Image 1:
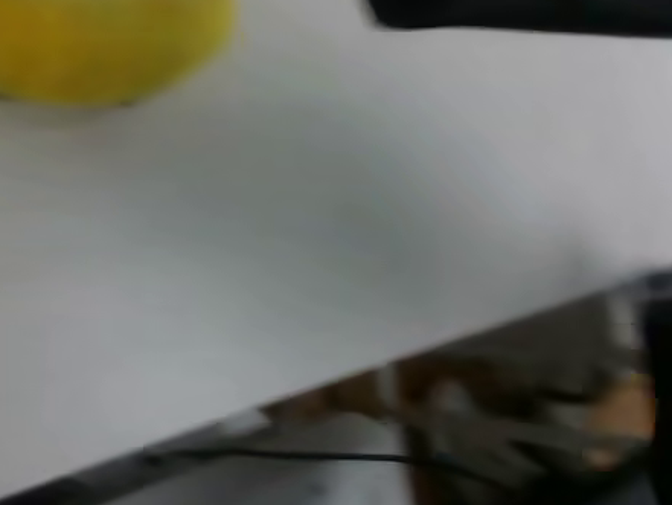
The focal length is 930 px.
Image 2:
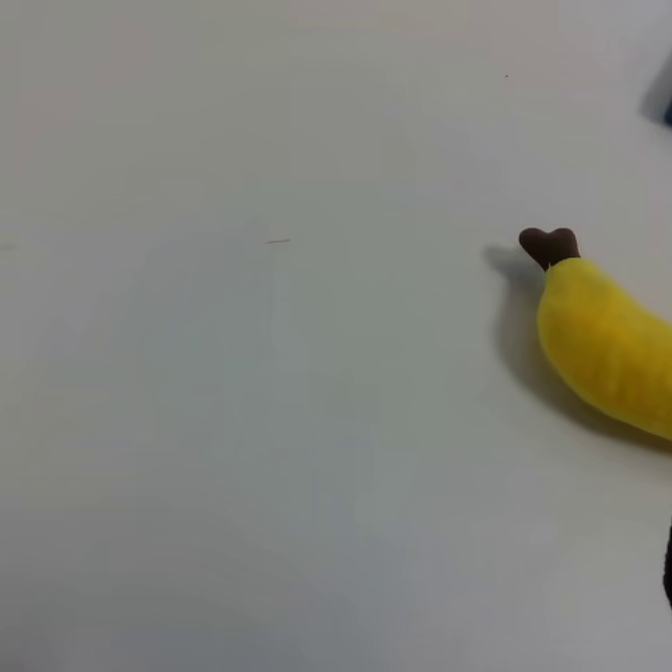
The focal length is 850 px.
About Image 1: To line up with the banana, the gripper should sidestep left.
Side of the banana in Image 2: right.
